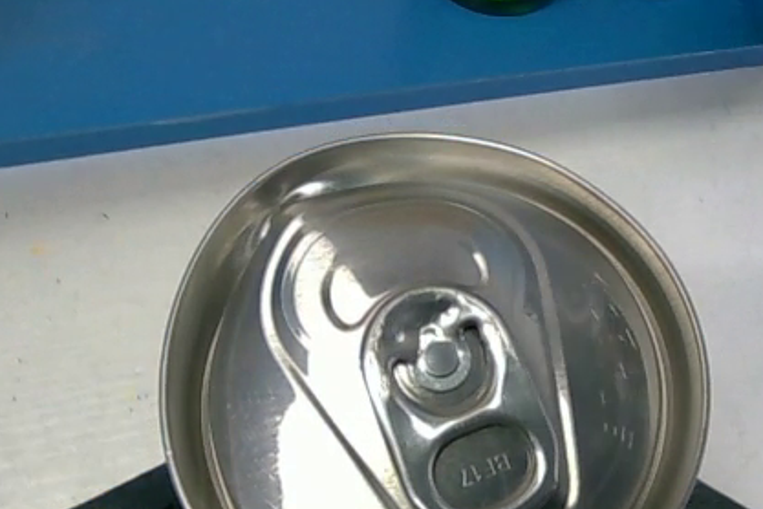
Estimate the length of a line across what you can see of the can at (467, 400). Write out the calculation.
Actual size ≈ 6.7 cm
Edges: (161, 400), (707, 400)
Size in the image = 707 − 161 = 546 px
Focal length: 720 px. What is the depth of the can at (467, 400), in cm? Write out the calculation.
Depth = focal length × actual size / size in the image = 720 × 6.7 / 546 = 8.8 cm
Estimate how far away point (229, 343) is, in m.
0.090
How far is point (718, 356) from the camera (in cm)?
25.0
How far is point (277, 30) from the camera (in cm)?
26.1
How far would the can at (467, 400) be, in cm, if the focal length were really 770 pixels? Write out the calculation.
Depth = focal length × actual size / size in the image = 770 × 6.7 / 546 = 9.4 cm
